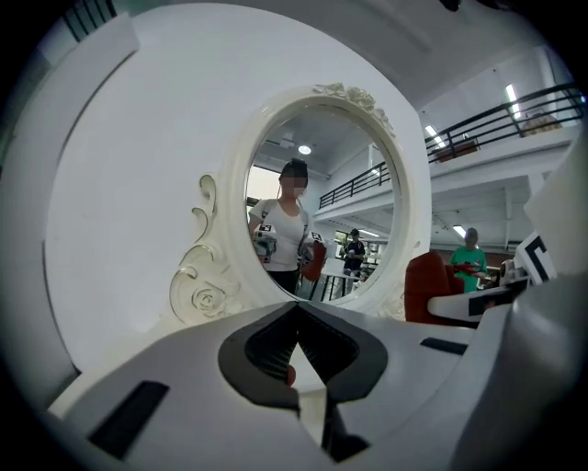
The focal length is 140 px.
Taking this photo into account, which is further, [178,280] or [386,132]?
[386,132]

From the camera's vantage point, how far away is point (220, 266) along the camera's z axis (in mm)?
230

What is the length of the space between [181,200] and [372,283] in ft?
1.61

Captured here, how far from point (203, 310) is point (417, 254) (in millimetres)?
624

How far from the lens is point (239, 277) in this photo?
0.788 ft

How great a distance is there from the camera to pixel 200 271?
220 mm

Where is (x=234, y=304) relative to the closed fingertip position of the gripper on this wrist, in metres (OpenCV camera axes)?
(-0.125, 0.084, 0.128)

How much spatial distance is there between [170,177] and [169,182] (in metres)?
0.01

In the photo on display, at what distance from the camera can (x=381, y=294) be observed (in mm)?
324

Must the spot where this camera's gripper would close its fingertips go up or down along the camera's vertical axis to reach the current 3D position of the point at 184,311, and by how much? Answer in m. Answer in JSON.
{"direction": "down", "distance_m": 0.098}

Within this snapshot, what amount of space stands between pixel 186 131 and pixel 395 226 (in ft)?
1.97

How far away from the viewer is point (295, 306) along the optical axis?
0.328 feet

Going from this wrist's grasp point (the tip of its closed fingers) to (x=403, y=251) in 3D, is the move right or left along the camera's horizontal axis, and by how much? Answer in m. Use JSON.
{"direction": "right", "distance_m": 0.306}

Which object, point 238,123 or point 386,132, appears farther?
point 386,132

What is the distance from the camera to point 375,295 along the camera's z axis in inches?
12.77

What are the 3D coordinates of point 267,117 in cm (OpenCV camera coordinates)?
(-5.9, -24.7, 24.2)

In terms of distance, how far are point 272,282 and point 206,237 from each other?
0.15 meters

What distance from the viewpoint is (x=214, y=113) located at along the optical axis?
0.734ft

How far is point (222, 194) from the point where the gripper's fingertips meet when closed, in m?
0.22

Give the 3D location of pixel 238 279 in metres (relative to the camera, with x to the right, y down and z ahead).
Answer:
(-0.106, 0.085, 0.240)

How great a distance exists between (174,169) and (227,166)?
115mm

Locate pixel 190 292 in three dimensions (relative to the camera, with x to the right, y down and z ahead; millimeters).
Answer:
(-196, 109, 212)

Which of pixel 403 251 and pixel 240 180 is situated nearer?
pixel 240 180

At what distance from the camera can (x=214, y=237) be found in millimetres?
226

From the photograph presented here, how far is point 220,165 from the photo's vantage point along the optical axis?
225 mm
